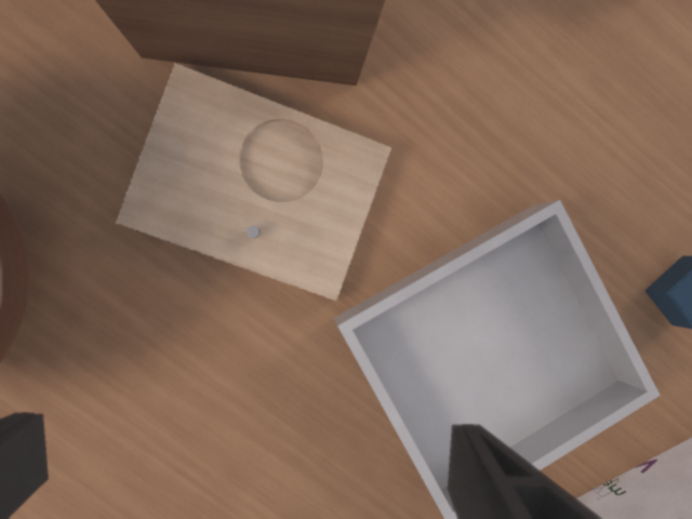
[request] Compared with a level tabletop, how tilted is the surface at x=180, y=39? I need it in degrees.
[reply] Approximately 90 degrees
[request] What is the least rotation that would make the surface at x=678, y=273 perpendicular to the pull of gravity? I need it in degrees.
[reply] Approximately 89 degrees
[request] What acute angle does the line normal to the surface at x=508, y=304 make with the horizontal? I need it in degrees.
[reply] Approximately 90 degrees
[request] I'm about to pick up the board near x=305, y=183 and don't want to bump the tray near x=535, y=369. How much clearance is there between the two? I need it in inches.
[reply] Approximately 0.4 inches
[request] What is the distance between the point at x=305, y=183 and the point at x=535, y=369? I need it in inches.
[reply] Approximately 6.7 inches
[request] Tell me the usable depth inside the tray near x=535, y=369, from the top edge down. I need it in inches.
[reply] Approximately 0.9 inches
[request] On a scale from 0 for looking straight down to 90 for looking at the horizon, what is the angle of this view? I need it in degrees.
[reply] Approximately 6 degrees
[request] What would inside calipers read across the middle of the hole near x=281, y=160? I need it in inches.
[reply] Approximately 1.7 inches
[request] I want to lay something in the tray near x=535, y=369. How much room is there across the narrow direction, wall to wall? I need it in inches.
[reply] Approximately 4.3 inches
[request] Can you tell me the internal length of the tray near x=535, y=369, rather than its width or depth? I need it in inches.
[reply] Approximately 4.9 inches
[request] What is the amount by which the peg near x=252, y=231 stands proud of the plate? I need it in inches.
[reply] Approximately 0.3 inches
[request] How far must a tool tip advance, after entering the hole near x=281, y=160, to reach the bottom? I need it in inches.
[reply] Approximately 0.2 inches
